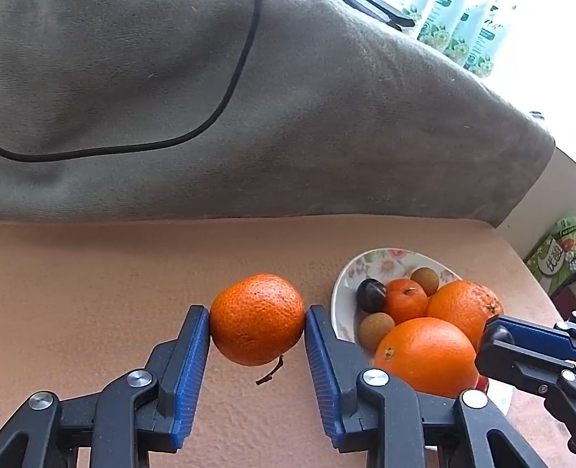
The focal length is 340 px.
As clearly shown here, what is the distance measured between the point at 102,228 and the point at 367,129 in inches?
8.44

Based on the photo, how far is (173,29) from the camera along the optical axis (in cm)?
15.4

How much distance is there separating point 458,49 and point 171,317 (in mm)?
558

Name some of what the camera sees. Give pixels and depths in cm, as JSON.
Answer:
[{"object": "grey blanket-covered mound", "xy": [155, 83], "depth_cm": 17.3}, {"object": "peach cloth", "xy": [18, 302], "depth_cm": 16.0}, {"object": "tangerine", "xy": [257, 319], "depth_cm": 11.1}]

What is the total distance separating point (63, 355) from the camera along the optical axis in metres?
0.154

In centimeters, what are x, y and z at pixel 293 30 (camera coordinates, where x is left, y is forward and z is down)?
(-0.6, 18.5, -12.8)

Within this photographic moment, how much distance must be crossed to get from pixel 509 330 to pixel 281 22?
8.72 inches

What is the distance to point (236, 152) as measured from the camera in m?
0.210

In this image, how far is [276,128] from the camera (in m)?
0.210

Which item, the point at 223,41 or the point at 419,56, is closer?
the point at 223,41

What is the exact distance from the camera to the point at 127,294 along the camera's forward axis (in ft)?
0.658

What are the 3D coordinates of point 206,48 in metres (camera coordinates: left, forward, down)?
(0.045, 0.171, -0.108)

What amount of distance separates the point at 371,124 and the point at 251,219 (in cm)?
12.5

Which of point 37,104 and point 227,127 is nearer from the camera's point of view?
point 37,104

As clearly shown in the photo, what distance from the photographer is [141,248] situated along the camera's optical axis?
0.229 m

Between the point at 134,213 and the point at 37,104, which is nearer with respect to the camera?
the point at 37,104

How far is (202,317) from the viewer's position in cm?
11.3

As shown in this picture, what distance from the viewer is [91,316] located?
0.588 ft
